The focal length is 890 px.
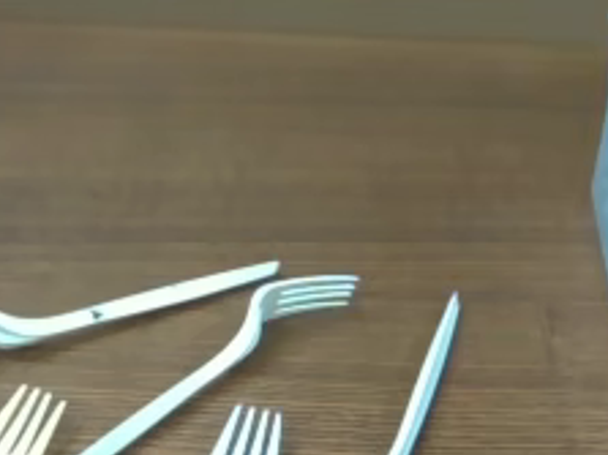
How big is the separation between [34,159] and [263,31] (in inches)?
8.13

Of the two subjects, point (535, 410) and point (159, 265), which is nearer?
point (535, 410)

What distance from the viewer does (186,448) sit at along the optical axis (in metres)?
0.309

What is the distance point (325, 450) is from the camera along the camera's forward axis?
308 millimetres

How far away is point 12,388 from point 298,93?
271mm

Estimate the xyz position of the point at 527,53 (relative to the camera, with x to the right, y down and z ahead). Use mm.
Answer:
(151, -117, 596)

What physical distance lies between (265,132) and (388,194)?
0.090 metres

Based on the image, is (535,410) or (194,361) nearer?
(535,410)

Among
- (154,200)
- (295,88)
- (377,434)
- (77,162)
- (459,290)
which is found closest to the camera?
(377,434)

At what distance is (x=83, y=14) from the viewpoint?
0.619 metres

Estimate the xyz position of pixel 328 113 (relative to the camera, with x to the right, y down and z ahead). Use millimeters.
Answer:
(15, -66, 521)

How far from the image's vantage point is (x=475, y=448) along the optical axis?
0.309 meters

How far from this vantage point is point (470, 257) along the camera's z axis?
0.404m

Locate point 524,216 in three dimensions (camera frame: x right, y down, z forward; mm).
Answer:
(109, -5, 433)

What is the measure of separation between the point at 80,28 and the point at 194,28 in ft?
0.250

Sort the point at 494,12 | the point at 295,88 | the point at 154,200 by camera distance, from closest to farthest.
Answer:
the point at 154,200, the point at 295,88, the point at 494,12

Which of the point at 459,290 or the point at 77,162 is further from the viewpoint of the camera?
the point at 77,162

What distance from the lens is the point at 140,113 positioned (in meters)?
0.517

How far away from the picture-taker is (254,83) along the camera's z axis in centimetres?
55.3

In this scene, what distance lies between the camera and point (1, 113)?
51.4cm

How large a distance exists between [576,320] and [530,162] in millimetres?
133

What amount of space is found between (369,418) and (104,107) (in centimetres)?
28.0

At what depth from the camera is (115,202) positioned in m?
0.440
